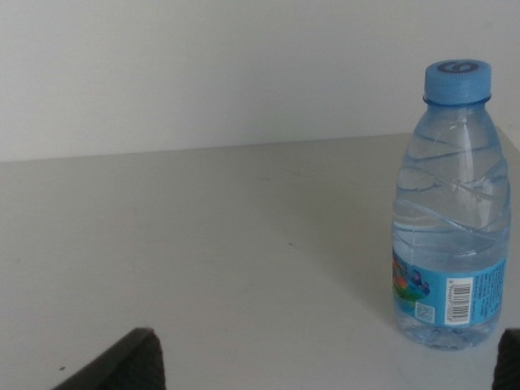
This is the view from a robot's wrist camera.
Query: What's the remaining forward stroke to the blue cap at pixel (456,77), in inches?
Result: The blue cap at pixel (456,77) is 6.7 in ahead.
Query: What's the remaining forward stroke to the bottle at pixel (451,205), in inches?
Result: The bottle at pixel (451,205) is 7.0 in ahead.
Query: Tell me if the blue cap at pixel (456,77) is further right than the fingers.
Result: Yes
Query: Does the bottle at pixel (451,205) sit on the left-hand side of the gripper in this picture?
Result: No
